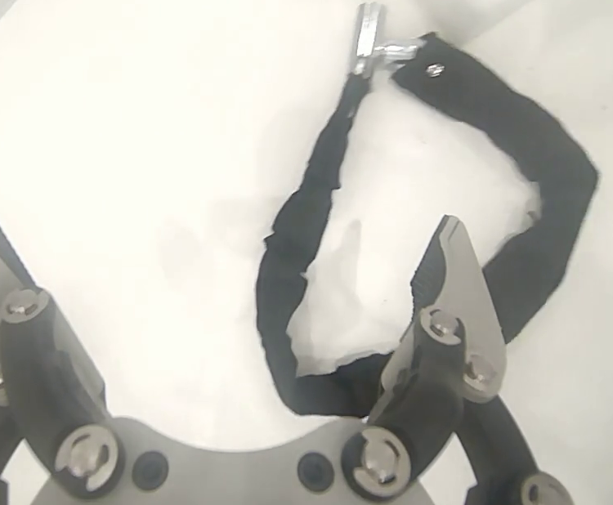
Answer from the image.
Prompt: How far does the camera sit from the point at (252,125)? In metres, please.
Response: 0.260 m, roughly.

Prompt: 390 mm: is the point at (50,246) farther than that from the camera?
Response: No.

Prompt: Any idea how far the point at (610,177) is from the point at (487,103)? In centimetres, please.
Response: About 8.4 cm apart.

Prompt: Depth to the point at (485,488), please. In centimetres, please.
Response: Maybe 8.5 cm.

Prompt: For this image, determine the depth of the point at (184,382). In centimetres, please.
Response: Close to 28.0 cm.

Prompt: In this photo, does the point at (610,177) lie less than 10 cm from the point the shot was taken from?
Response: No.

